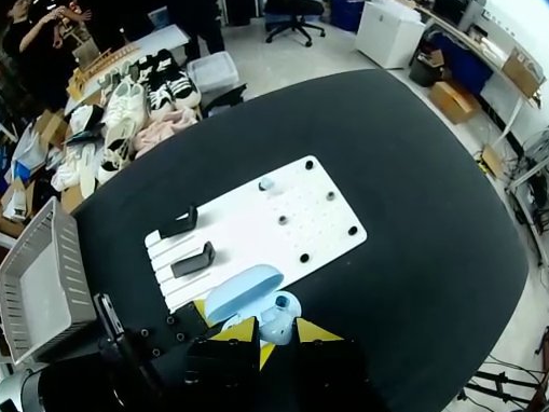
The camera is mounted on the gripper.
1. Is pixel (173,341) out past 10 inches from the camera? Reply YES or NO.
NO
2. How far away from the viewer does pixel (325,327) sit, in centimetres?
about 26.5 centimetres
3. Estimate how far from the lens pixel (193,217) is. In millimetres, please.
about 295 millimetres
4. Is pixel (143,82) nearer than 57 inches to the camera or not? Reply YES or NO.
YES
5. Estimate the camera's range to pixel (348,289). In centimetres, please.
about 28.5 centimetres
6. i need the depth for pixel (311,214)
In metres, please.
about 0.322 metres
